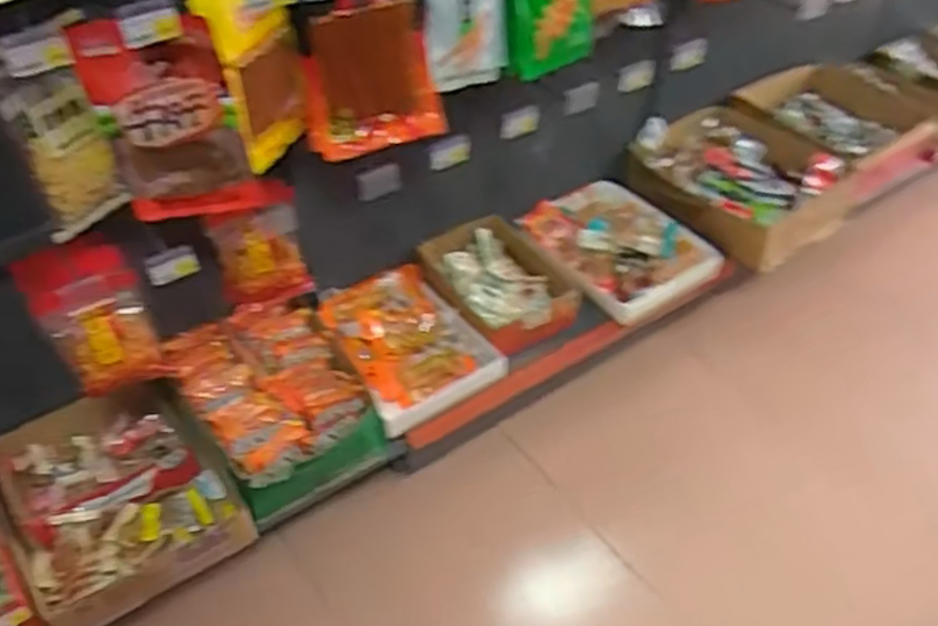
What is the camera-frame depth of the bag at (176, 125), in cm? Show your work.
Opposite edges: (131, 7), (208, 214)
Real span parallel to the image plane ≈ 28.7 cm
Span in pixels = √((208 - 131)² + (214 - 7)²) = 221 px
Focal length ≈ 790 px
Distance = focal length × real span / span in pixels = 790 × 28.7 / 221 = 102.6 cm
